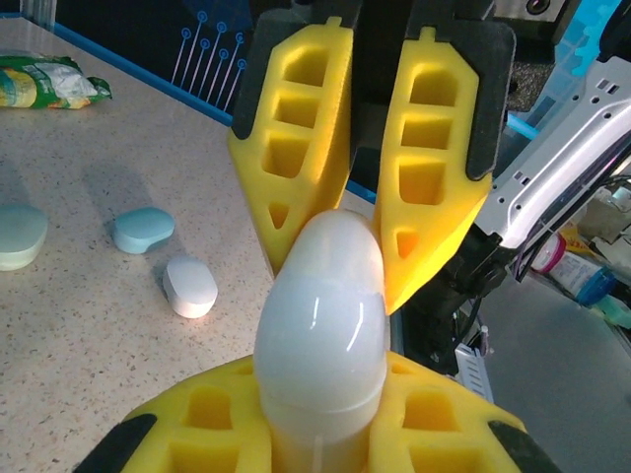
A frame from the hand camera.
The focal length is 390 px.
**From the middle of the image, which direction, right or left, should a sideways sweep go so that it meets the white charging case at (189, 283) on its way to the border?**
left

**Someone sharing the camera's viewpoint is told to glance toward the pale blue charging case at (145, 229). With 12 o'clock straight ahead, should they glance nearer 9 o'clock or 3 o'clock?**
9 o'clock

